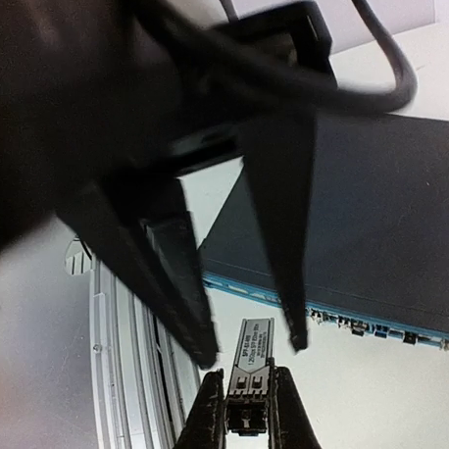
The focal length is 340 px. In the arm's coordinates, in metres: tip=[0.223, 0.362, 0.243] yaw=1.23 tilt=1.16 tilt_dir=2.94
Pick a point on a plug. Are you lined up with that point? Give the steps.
Plug: pixel (252, 355)
Where the gripper would land, going straight down: (247, 387)
Offset right in the picture ≈ -0.002 m
Offset up in the picture ≈ 0.014 m
Picture right, in the arm's axes = (cos(yaw), sin(yaw)) = (cos(1.23), sin(1.23)) = (0.334, 0.942)
Picture up, in the arm's axes = (-sin(yaw), cos(yaw)) = (-0.942, 0.334)
Move = offset right * picture right + offset up * picture up = -0.002 * (0.334, 0.942) + 0.014 * (-0.942, 0.334) = (-0.014, 0.003) m
Target = tip + move = (0.223, 0.362) + (-0.014, 0.003) = (0.209, 0.365) m
Distance to move = sqrt((-0.014)^2 + 0.003^2) = 0.014 m
Lined up (within 0.02 m)? 0.014 < 0.02, so yes
